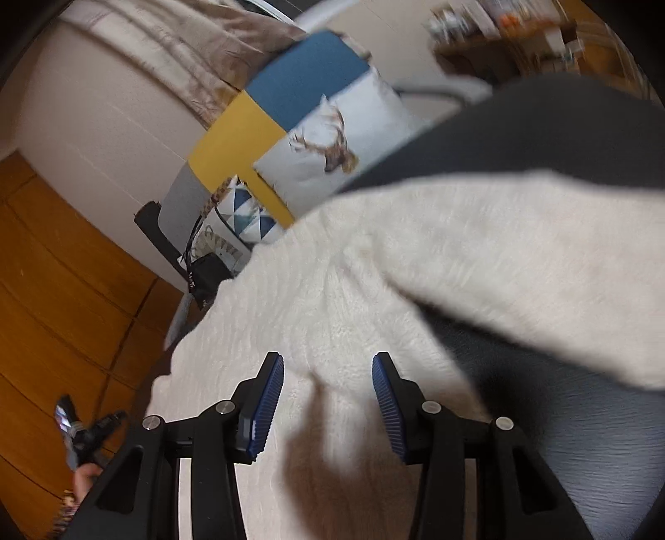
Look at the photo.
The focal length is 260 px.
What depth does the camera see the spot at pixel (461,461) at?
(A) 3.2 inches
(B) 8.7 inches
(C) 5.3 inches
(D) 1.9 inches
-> (D)
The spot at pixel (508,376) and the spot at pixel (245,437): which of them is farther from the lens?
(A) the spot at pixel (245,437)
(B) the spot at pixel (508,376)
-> (B)
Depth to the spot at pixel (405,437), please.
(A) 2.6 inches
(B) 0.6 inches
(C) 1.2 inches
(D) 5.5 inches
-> (A)
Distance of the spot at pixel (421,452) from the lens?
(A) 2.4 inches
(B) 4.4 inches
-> (A)
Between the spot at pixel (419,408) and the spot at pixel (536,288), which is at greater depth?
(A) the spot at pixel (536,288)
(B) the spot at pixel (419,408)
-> (A)
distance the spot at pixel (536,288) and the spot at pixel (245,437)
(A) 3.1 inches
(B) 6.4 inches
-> (B)
